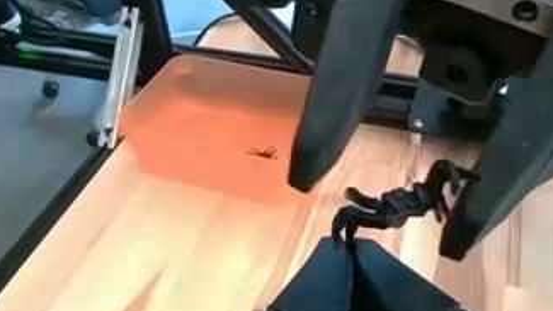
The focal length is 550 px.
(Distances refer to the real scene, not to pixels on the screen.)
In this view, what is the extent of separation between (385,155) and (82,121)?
5.346 ft

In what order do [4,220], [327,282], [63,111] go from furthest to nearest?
[63,111] → [4,220] → [327,282]

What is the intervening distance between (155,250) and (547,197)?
36.3 cm

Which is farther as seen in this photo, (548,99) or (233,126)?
(233,126)

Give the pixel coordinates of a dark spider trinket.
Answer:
(395, 206)

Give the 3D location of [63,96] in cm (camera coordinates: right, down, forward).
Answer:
(-79.3, -22.2, 210.4)

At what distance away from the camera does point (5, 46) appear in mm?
734

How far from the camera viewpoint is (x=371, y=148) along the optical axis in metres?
0.572

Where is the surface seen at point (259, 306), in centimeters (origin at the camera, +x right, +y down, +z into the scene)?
(-1.3, 12.2, 44.4)

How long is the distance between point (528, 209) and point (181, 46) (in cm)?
41.4

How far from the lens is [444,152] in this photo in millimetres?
562

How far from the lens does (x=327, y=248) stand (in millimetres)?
98

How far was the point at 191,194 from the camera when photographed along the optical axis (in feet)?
1.773

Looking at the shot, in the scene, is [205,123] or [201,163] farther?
[205,123]

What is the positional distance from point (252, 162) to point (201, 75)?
15.8cm

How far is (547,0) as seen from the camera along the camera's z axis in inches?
5.31

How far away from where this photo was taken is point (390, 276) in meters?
0.085

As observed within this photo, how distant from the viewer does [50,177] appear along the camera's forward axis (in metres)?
1.785
